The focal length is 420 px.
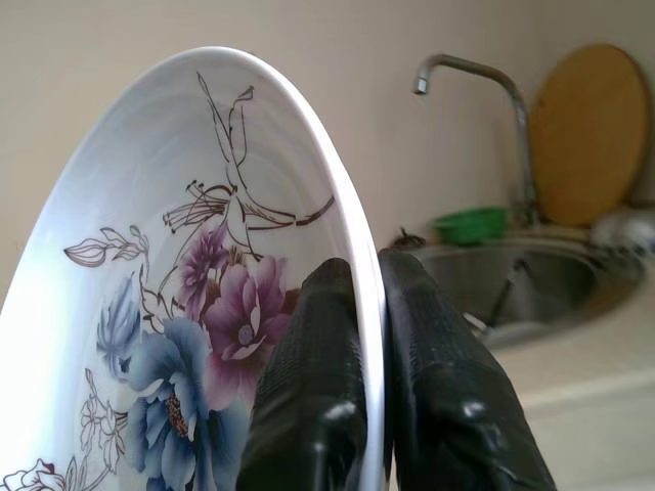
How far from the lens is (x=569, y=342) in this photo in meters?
0.329

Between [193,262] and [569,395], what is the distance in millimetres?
259

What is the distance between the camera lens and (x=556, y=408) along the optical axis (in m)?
0.272

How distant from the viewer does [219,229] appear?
147 mm

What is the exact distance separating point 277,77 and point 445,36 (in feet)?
2.912

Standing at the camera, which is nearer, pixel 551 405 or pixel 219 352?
pixel 219 352

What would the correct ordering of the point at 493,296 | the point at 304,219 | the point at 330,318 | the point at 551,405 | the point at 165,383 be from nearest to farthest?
the point at 330,318
the point at 304,219
the point at 165,383
the point at 551,405
the point at 493,296

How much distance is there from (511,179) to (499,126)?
115mm

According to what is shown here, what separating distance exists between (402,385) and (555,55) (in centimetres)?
97.3

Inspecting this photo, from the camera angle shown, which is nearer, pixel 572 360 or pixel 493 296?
pixel 572 360

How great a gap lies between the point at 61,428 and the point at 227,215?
0.400ft

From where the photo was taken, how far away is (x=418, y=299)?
0.069m

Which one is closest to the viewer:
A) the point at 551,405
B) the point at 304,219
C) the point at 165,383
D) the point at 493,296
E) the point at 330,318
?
the point at 330,318

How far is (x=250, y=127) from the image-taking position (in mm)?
129

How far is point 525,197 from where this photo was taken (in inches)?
31.45

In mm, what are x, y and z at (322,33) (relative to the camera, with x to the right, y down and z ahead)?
(-11, -431, 853)

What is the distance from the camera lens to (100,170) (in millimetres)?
179

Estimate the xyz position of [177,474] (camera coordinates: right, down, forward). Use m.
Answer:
(-0.048, 0.075, 0.132)

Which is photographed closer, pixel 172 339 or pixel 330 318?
pixel 330 318

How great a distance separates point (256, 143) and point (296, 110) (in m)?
0.034

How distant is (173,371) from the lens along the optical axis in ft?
0.479

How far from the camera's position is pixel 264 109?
0.389 ft

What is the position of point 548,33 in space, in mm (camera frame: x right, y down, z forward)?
(450, -426, 843)
